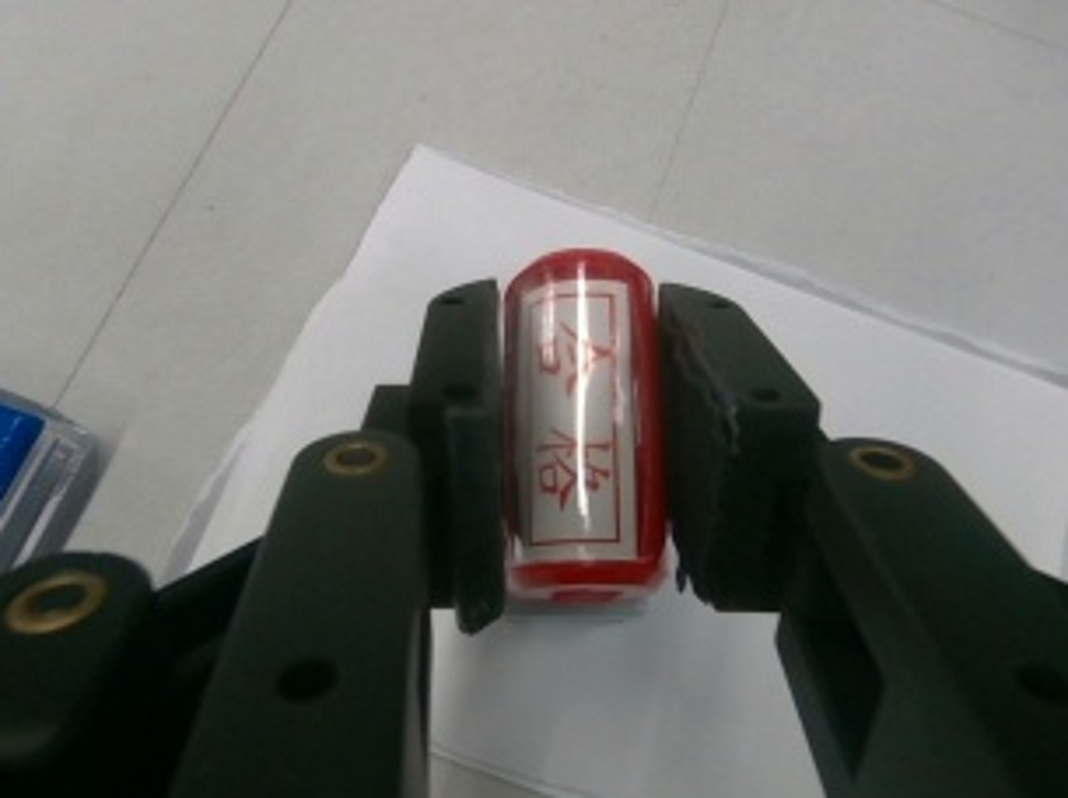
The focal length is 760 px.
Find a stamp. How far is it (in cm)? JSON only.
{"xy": [576, 435], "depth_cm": 10.1}
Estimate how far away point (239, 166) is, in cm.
15.5
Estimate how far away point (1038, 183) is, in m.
0.169
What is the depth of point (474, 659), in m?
0.130
